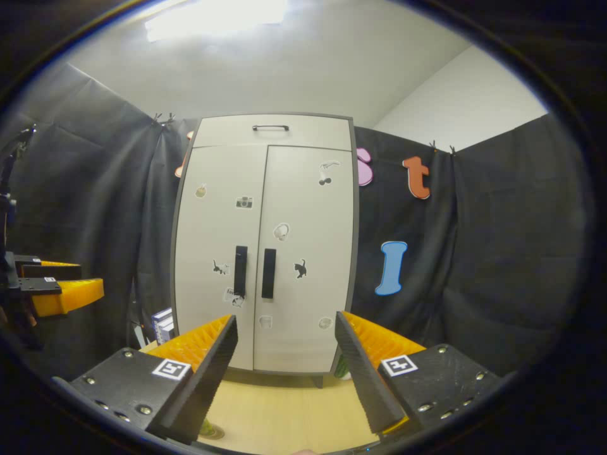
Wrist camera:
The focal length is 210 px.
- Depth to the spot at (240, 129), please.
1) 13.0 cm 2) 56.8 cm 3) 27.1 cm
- 2)
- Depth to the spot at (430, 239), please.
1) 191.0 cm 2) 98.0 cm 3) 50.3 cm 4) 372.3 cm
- 2)
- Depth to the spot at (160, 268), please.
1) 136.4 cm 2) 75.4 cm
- 2)
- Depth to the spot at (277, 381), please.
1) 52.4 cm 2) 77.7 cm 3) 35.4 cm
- 1)
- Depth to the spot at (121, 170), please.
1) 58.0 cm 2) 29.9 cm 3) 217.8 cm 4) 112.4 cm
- 1)
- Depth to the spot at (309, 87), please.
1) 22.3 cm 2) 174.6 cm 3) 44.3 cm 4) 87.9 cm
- 2)
